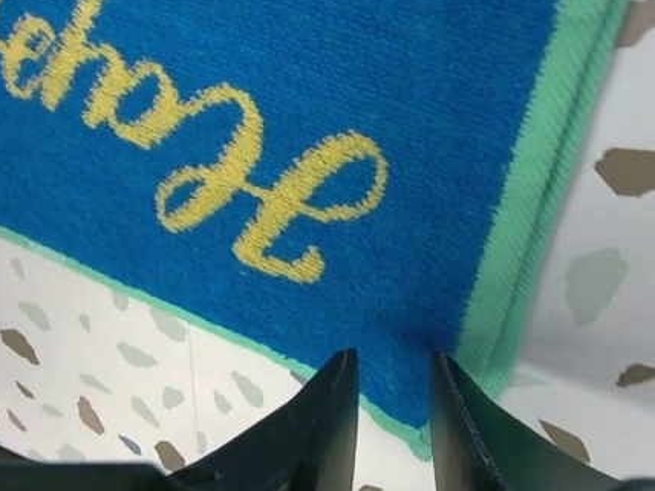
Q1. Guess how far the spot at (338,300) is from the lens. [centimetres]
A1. 16.5

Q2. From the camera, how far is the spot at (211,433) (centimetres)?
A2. 23.1

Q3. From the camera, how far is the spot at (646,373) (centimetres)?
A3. 14.0

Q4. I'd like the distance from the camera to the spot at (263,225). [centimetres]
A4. 16.5

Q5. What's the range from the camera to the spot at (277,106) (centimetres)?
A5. 14.7

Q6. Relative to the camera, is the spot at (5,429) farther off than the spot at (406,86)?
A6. Yes.

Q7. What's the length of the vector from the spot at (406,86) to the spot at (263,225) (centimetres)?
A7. 5.6

